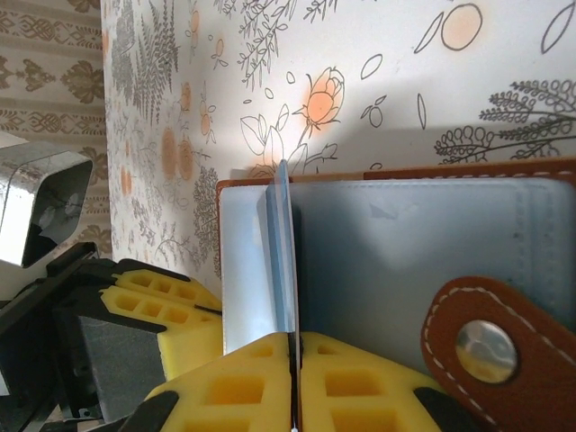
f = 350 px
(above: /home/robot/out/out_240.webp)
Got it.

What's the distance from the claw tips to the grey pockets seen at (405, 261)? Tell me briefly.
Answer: About 38 mm.
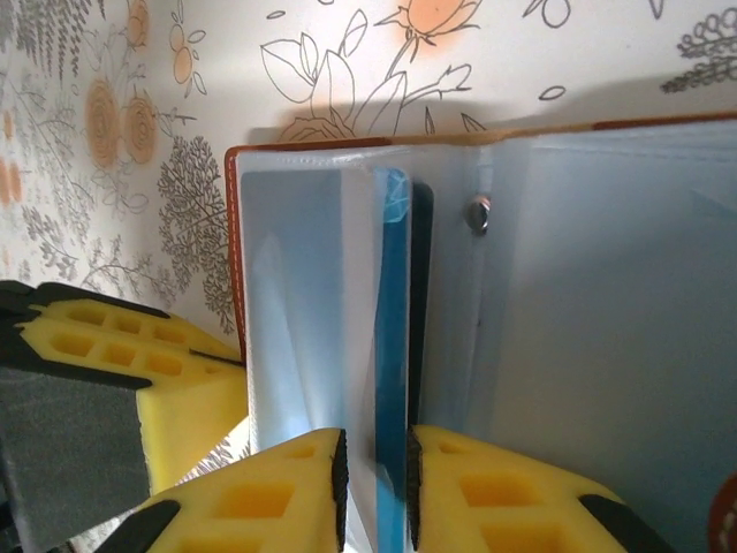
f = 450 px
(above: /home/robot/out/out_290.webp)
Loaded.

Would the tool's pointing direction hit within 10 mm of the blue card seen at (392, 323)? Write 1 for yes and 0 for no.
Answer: 0
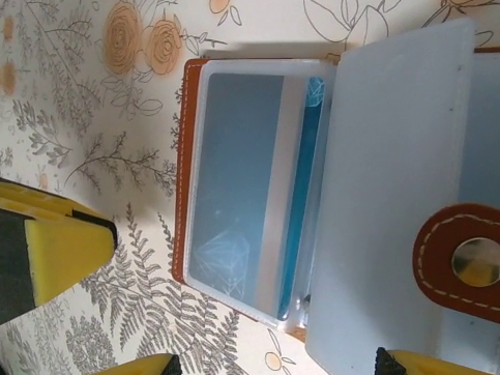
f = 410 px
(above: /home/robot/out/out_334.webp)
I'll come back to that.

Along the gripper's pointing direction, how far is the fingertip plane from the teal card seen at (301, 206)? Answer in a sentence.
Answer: The teal card seen at (301, 206) is 58 mm ahead.
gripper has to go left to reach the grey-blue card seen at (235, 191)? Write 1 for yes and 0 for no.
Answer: 1
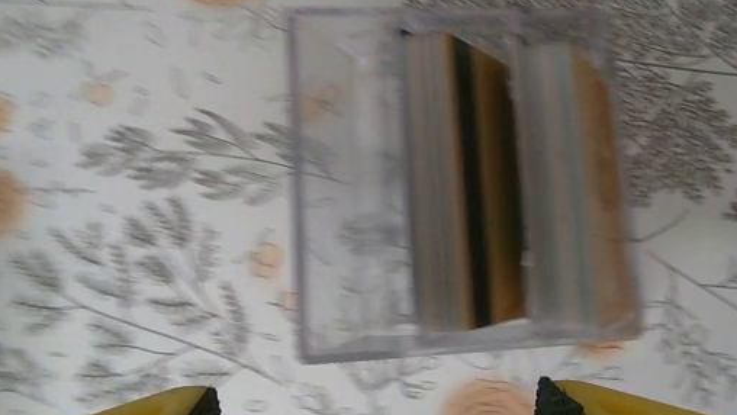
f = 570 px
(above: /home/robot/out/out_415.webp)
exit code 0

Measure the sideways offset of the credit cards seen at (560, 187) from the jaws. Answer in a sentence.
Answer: It comes to 53 mm right.
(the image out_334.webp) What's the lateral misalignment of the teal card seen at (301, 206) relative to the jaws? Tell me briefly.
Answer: Probably 9 mm right.
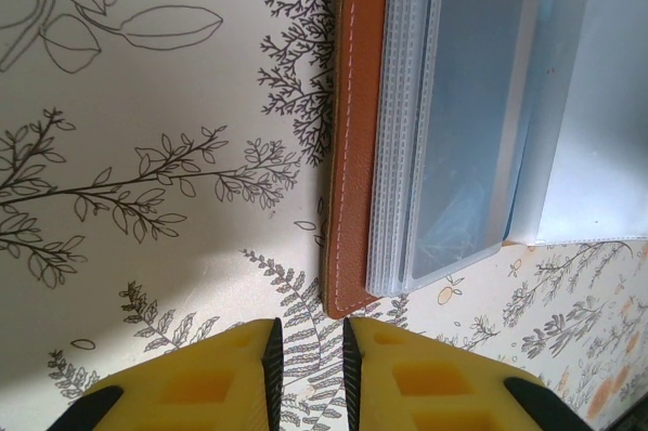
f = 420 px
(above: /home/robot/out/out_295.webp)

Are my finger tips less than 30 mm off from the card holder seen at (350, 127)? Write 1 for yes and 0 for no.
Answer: 0
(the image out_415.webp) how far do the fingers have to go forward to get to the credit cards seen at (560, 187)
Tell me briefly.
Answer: Looks like 78 mm.
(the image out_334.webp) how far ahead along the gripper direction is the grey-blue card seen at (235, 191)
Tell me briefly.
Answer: Estimated 76 mm.
